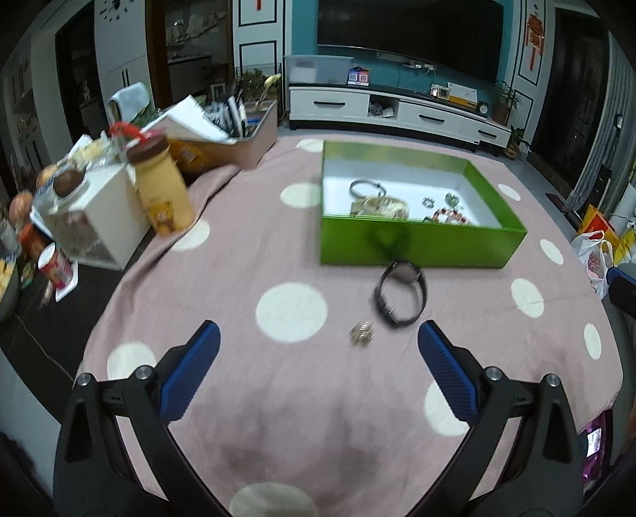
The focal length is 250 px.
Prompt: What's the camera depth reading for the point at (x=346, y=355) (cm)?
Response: 21.2

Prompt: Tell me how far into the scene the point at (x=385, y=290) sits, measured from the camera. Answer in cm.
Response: 26.4

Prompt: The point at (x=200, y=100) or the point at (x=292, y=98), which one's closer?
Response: point at (x=200, y=100)

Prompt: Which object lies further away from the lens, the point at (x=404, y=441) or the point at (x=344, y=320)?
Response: point at (x=344, y=320)

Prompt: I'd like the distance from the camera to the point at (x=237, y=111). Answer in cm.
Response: 40.8

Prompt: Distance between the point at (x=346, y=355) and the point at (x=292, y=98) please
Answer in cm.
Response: 185.0

